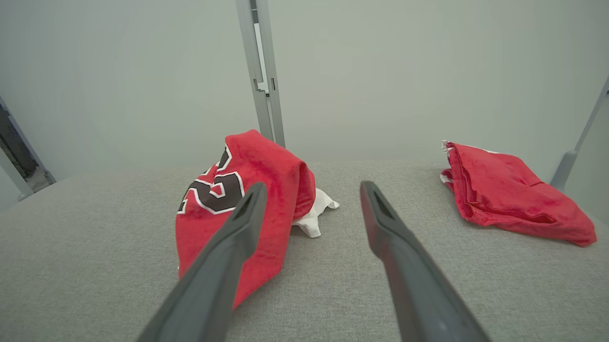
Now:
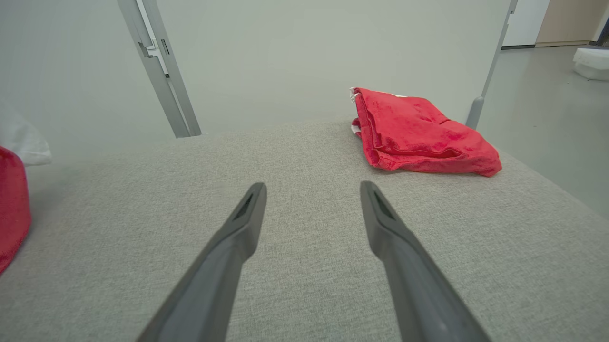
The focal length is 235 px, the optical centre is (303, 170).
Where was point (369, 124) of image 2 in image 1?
[463, 179]
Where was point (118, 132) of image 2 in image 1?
[220, 147]
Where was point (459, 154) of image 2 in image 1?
[554, 221]
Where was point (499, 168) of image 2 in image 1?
[594, 240]
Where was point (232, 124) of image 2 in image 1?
[313, 152]
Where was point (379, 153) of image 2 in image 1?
[473, 208]
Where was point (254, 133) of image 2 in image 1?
[346, 168]
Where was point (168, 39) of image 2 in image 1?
[276, 78]
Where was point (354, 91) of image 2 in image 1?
[447, 144]
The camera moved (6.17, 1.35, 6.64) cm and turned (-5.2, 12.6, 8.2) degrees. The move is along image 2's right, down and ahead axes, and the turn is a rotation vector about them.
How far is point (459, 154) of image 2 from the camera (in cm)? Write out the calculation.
In image 1: (554, 221)
Lens distortion: too large to triangulate
Depth by eye: about 25.9 cm
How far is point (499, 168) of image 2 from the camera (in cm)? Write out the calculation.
In image 1: (594, 240)
Lens distortion: too large to triangulate
Depth by eye: about 26.7 cm
